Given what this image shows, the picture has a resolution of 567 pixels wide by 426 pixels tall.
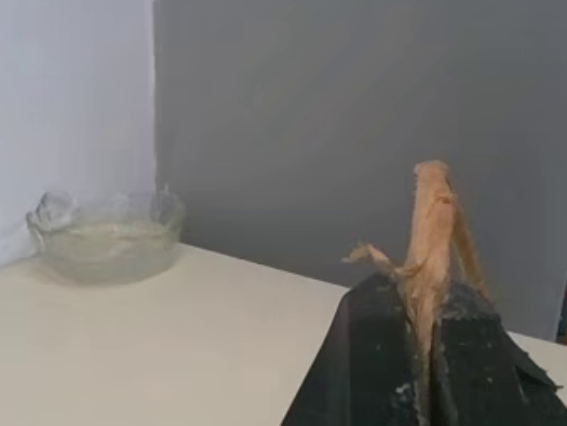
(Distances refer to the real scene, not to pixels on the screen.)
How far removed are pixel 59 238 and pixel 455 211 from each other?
645 millimetres

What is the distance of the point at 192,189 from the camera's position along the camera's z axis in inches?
33.43

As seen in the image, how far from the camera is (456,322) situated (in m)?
0.07

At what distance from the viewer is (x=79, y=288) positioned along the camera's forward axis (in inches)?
26.56

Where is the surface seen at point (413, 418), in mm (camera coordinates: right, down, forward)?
(13, 20, 63)

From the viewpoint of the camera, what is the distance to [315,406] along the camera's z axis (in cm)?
6.8

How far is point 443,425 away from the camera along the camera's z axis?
2.47 inches

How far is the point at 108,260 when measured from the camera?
2.251ft

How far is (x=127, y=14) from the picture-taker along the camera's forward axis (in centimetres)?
79.0

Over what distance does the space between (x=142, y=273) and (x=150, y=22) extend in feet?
1.03

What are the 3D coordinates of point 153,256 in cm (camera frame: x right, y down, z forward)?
(-13.2, 4.6, 70.2)

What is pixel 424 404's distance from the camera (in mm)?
66

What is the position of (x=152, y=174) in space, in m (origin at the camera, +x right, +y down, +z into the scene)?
(-0.165, -0.048, 0.872)

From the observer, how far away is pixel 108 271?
0.69 m
